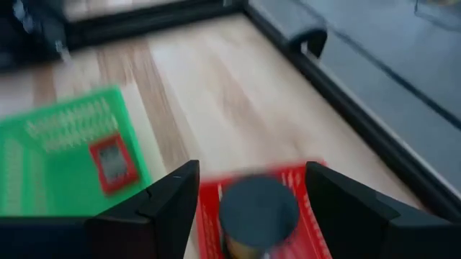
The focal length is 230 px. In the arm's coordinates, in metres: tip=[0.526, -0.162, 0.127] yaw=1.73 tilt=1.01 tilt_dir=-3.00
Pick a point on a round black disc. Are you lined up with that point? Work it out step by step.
Round black disc: at (257, 208)
Where the gripper would land if it went straight down: (247, 197)
Error right in the picture ≈ 0.005 m
Error up in the picture ≈ -0.007 m
Picture right, in the arm's axes = (cos(yaw), sin(yaw)) = (cos(1.73), sin(1.73)) = (-0.159, 0.987)
Picture up, in the arm's axes = (-sin(yaw), cos(yaw)) = (-0.987, -0.159)
Move = error right * picture right + error up * picture up = 0.005 * (-0.159, 0.987) + (-0.007) * (-0.987, -0.159) = (0.006, 0.006) m
Target = tip + move = (0.526, -0.162) + (0.006, 0.006) = (0.532, -0.156) m
Distance to move = sqrt(0.006^2 + 0.006^2) = 0.008 m
Lined up (within 0.02 m)? 0.008 < 0.02, so yes
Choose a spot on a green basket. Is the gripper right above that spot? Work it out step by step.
Green basket: at (58, 155)
Where the gripper would land if it went straight down: (247, 197)
Error right in the picture ≈ -0.200 m
Error up in the picture ≈ 0.083 m
Picture right, in the arm's axes = (cos(yaw), sin(yaw)) = (cos(1.73), sin(1.73)) = (-0.159, 0.987)
Picture up, in the arm's axes = (-sin(yaw), cos(yaw)) = (-0.987, -0.159)
Move = error right * picture right + error up * picture up = -0.200 * (-0.159, 0.987) + 0.083 * (-0.987, -0.159) = (-0.050, -0.211) m
Target = tip + move = (0.526, -0.162) + (-0.050, -0.211) = (0.476, -0.373) m
Distance to move = sqrt((-0.050)^2 + (-0.211)^2) = 0.217 m
Lined up (within 0.02 m)? 0.217 >= 0.02, so no
